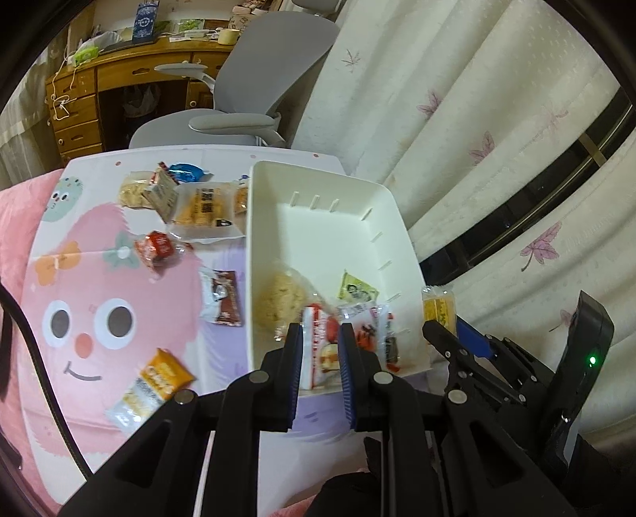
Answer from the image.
Operator: Which is the closer of the two, the table located at column 190, row 153 or the orange packet located at column 157, row 381?
Robot: orange packet
Operator: Is the green sachet located at column 355, row 288 less than 50 cm away from where the picture was taken? (Y/N)
Robot: Y
Operator: The orange packet located at column 157, row 381 is how far from the crumbly snack located at column 280, row 296? Use cm. Digits only.
Robot: 18.7
Operator: Say which is more distant from the camera: the red-and-white packet located at column 367, row 324 or the point at column 196, row 156.
Robot: point at column 196, row 156
Operator: From the viewpoint of this shot, is the crumbly snack located at column 280, row 296 under 10 cm away? (Y/N)
Robot: N
Operator: What's the distance from my viewpoint to the point at column 437, row 88? Use cm. Digits only.
Robot: 27.7
